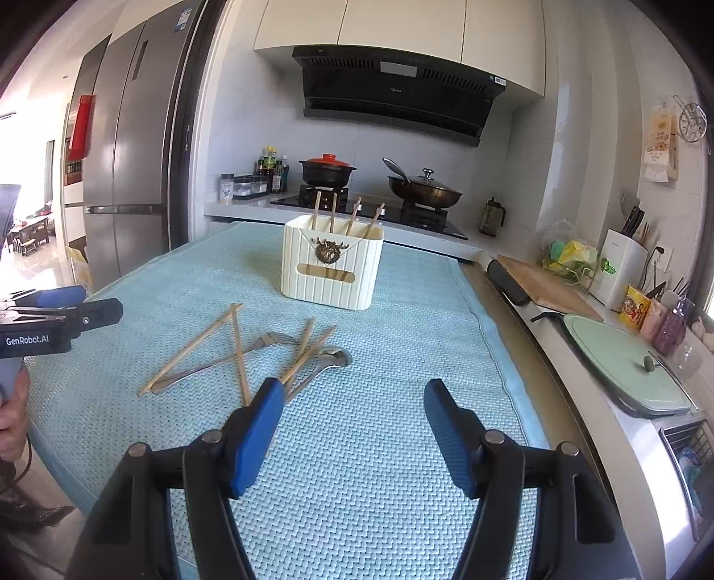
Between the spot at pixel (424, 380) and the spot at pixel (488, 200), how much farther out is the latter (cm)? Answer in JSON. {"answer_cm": 90}
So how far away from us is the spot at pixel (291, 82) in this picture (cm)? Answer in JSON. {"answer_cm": 109}
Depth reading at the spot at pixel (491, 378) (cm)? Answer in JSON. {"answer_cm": 35}
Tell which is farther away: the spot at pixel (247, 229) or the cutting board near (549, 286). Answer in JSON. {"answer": "spot at pixel (247, 229)"}
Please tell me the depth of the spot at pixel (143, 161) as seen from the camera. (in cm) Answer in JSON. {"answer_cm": 77}
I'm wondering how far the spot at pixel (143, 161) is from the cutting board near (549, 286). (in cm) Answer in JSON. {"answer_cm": 149}
